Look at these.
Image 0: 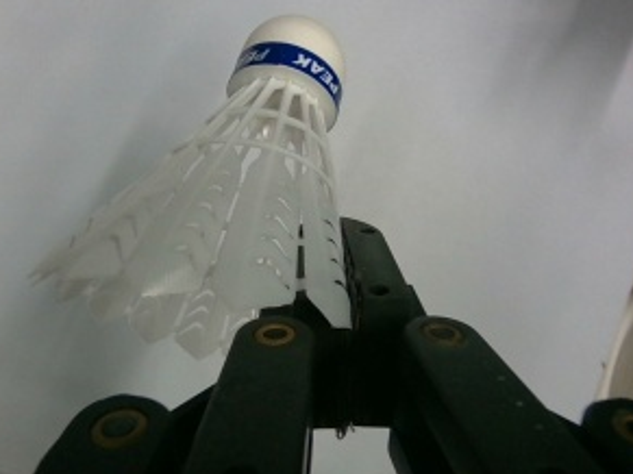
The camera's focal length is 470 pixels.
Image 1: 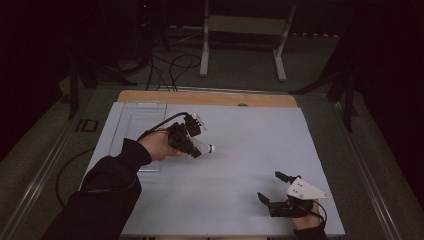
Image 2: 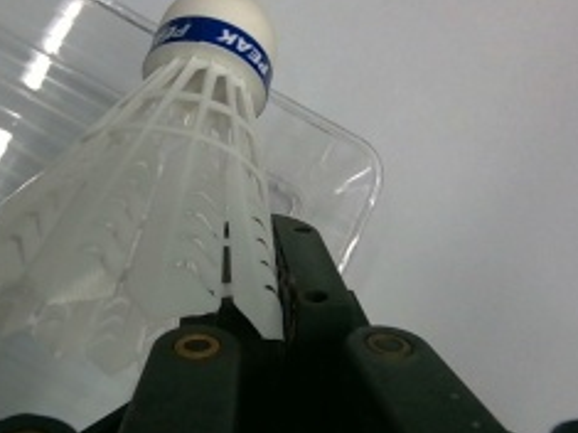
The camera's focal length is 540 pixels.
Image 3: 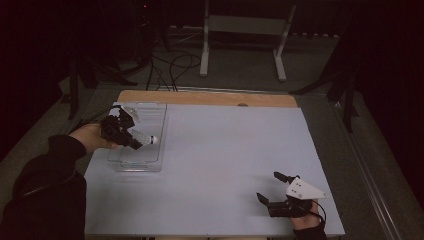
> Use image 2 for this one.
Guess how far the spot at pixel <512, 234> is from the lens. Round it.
0.26 m.
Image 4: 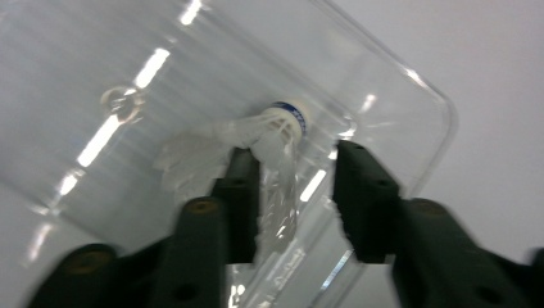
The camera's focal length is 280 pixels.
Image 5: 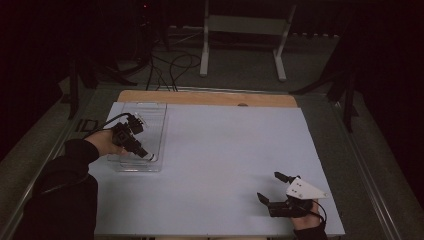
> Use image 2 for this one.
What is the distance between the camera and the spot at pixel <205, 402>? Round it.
0.06 m.
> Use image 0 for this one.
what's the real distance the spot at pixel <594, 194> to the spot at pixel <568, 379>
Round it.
0.10 m.
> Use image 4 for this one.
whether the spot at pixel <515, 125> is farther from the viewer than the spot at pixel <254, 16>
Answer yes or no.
Yes.
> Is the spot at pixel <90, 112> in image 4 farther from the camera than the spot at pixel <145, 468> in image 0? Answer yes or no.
Yes.
